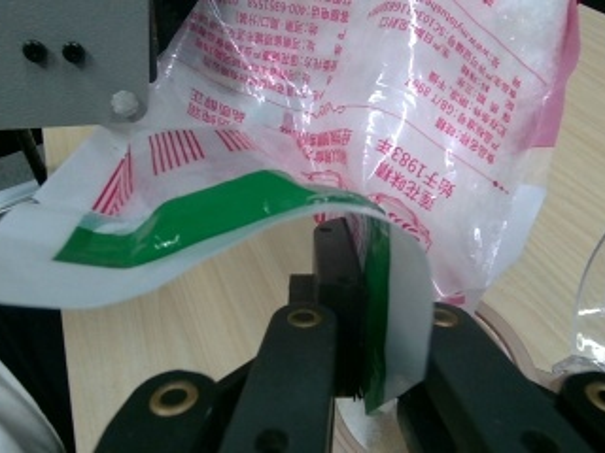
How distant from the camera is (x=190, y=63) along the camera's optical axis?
0.139 meters

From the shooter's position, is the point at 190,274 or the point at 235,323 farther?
the point at 190,274

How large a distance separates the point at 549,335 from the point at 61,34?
265 mm

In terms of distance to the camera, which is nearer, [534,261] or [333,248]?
[333,248]

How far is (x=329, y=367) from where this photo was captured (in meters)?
0.061

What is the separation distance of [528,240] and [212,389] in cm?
27.3

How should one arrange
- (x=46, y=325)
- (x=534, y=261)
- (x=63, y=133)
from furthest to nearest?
1. (x=63, y=133)
2. (x=46, y=325)
3. (x=534, y=261)

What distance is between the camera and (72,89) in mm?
87

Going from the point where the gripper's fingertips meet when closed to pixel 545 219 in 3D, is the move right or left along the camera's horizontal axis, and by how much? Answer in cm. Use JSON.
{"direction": "right", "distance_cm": 16.0}

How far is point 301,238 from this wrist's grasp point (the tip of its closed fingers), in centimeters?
18.4

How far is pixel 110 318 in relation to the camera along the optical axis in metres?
0.272

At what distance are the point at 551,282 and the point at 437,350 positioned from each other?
0.769 ft

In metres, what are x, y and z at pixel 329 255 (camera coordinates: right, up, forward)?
(0.006, -0.006, 0.090)

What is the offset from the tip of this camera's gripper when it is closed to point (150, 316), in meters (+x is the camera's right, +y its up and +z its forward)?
(-0.110, -0.052, 0.158)

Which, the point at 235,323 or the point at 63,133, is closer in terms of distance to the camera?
the point at 235,323

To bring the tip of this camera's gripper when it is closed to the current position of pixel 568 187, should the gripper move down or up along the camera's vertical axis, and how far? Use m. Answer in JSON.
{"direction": "up", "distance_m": 0.035}

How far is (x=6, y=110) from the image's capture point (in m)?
0.084

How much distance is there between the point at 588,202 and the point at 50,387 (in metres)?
0.433

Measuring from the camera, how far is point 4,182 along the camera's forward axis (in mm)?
1341

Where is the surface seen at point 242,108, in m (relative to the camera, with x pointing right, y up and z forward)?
(-0.021, 0.042, 0.147)

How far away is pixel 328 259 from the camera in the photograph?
89 mm

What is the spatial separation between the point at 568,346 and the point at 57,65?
0.882 ft

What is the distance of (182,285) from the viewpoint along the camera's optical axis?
0.282 meters

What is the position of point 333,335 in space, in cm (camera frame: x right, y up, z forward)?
(0.5, -1.8, 6.9)

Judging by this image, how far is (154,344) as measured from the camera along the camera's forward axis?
0.844 ft

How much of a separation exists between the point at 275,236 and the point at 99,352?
0.442 feet

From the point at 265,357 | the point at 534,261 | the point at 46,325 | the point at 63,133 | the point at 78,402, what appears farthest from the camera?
the point at 63,133
